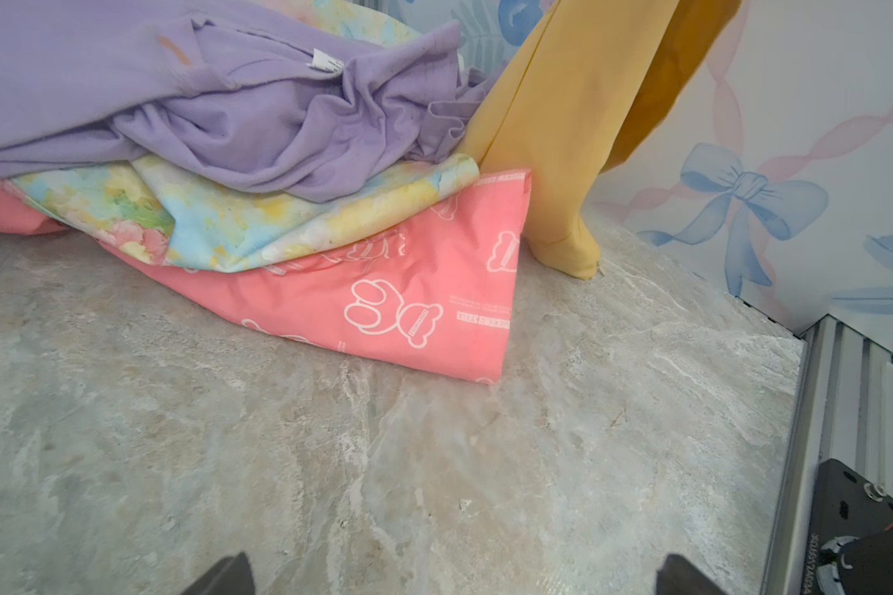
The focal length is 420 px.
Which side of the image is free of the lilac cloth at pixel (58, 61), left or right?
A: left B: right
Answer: B
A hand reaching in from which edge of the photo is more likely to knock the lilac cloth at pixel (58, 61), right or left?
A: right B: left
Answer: B
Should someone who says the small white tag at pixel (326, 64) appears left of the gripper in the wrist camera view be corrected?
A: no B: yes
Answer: A
